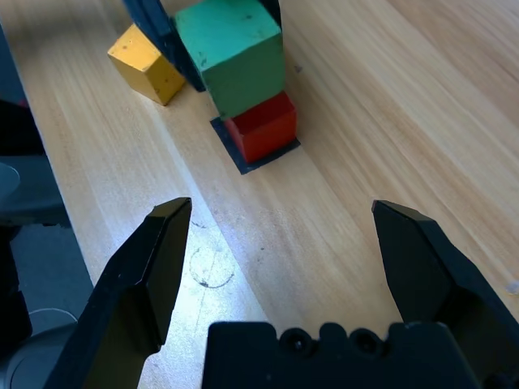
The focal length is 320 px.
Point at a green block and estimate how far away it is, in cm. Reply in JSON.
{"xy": [231, 36], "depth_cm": 14.3}
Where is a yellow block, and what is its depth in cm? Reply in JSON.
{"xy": [150, 74], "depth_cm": 23.0}
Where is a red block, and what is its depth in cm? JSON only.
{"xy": [262, 130], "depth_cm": 20.5}
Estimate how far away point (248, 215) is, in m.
0.220
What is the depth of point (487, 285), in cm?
7.8
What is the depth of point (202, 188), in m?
0.229
